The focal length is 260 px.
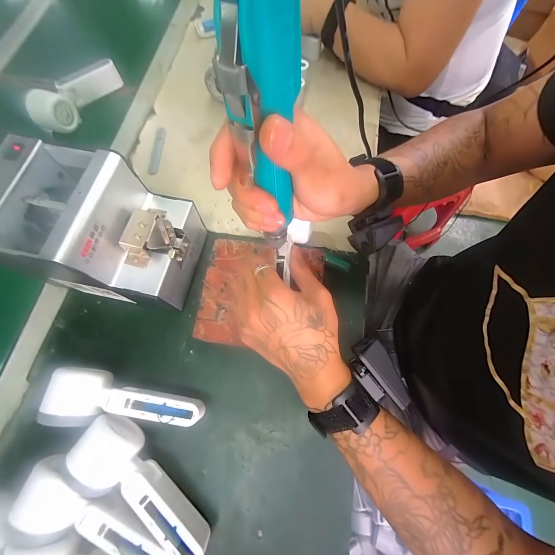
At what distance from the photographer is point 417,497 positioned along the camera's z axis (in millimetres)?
217

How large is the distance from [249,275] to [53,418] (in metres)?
0.245

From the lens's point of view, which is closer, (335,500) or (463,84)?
(335,500)

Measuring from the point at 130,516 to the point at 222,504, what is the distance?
0.088 m

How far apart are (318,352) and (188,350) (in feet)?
0.596

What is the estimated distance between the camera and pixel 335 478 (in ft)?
0.920

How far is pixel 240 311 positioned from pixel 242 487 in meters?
0.197

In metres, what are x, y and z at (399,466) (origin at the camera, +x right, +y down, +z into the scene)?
(0.103, 0.160, 0.223)

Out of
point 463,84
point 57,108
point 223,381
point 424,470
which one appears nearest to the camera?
point 424,470

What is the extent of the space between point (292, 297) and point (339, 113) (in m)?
0.386

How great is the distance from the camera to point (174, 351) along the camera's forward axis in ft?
1.115

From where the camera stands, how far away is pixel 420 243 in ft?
3.306

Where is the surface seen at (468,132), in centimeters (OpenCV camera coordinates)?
(21.5, -16.3, 29.8)

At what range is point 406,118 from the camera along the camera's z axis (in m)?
0.591

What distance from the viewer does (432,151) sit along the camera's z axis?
28.6 cm

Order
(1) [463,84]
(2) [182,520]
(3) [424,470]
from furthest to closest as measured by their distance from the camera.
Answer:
1. (1) [463,84]
2. (2) [182,520]
3. (3) [424,470]

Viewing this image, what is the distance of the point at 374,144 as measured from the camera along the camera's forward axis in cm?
44.2

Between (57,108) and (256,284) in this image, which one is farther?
(57,108)

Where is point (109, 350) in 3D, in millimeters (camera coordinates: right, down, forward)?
(-212, 93, 334)

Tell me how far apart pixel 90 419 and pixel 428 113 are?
771mm

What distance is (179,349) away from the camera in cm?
34.1

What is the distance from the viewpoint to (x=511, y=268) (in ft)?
1.039

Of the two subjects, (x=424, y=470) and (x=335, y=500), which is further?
(x=335, y=500)
